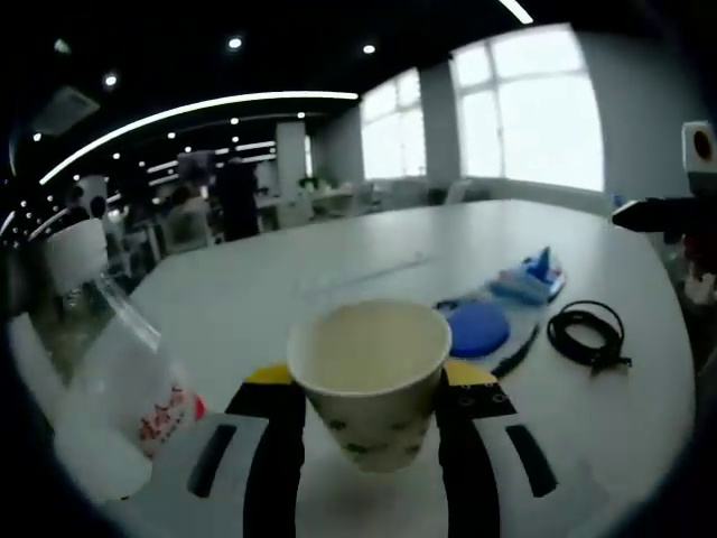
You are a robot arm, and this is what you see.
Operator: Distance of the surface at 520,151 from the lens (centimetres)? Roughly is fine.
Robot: about 189 centimeters
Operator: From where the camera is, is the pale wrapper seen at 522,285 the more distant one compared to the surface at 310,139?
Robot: nope
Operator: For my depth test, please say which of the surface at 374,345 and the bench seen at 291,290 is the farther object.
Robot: the bench seen at 291,290
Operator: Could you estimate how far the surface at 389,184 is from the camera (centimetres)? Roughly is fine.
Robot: about 270 centimeters
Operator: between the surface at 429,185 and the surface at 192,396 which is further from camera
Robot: the surface at 429,185
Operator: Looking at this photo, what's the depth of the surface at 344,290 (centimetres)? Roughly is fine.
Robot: about 37 centimeters
